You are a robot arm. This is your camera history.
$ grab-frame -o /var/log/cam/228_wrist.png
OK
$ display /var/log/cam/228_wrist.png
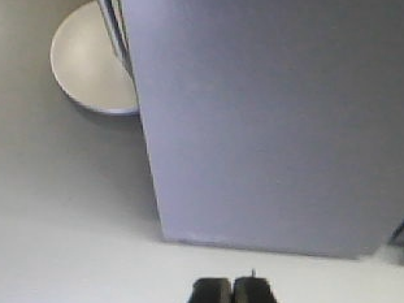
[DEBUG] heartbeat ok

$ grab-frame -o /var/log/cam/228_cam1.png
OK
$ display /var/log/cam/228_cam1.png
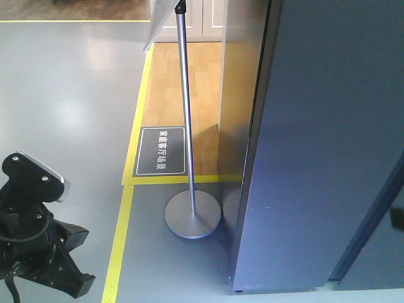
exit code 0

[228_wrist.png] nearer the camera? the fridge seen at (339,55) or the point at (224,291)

the point at (224,291)

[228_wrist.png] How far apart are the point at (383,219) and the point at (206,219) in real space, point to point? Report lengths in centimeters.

26.9 centimeters

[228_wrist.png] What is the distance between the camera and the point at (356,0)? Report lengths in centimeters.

50.8 centimeters

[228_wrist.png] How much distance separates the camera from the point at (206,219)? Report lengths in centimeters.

100.1 centimeters

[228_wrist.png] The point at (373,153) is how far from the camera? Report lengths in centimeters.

75.2 centimeters

